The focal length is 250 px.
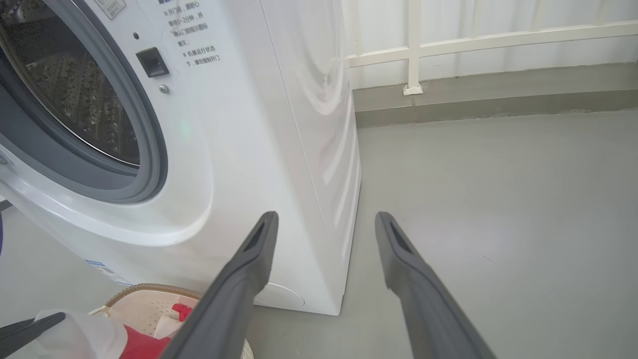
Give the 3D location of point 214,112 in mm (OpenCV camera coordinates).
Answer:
(-88, -74, 204)

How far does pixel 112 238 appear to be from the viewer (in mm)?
426

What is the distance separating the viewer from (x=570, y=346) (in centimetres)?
36.0

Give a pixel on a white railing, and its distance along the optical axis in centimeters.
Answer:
(413, 50), 94.7 centimeters

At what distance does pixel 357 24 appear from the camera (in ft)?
3.165

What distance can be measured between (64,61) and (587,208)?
120.0cm

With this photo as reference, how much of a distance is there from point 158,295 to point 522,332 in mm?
650

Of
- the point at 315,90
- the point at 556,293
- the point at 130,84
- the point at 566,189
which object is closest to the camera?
the point at 130,84

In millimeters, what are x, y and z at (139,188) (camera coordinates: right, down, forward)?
(-247, -17, 332)

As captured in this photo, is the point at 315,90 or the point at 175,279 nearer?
the point at 315,90

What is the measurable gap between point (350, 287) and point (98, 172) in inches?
20.23

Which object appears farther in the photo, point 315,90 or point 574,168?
point 574,168

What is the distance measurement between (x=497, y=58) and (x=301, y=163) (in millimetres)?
1187

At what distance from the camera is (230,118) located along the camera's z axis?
0.672ft

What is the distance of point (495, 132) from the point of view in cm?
83.1

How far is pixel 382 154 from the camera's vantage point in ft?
2.882

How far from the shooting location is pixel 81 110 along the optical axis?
515 millimetres

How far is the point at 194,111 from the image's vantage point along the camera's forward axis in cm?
21.0
